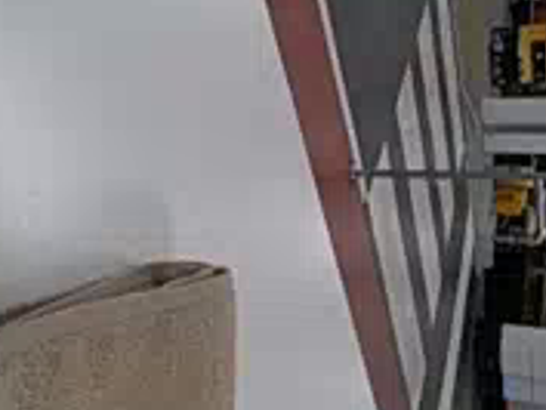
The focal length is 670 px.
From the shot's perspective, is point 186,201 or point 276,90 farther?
point 276,90

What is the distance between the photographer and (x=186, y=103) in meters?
0.387

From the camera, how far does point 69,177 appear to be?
0.957ft

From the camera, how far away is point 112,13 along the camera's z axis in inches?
12.48

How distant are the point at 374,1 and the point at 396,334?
215.3 centimetres

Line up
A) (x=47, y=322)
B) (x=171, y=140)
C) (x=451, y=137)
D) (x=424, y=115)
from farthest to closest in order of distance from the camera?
(x=451, y=137) → (x=424, y=115) → (x=171, y=140) → (x=47, y=322)

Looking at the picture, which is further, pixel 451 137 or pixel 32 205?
pixel 451 137

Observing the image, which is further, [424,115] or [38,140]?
[424,115]

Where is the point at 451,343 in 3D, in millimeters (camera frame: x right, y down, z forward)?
(1581, 1246, 6524)

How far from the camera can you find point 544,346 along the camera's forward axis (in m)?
8.049

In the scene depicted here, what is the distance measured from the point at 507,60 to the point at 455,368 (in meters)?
4.030

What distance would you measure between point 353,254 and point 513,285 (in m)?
5.693

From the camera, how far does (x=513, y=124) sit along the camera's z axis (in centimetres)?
721.9

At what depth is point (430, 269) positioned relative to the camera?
5579 millimetres

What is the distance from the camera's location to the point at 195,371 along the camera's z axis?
33.4cm

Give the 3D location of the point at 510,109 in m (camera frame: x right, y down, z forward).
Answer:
(2.371, -0.992, 7.195)

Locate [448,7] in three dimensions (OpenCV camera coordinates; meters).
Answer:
(1.536, -1.767, 6.133)

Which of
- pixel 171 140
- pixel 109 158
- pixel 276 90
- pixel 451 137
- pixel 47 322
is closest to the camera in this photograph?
pixel 47 322

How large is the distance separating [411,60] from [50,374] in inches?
189.56

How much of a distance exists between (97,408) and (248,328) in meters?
0.198

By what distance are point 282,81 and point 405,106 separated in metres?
4.259

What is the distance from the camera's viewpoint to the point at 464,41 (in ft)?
22.620

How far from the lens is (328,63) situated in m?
3.291
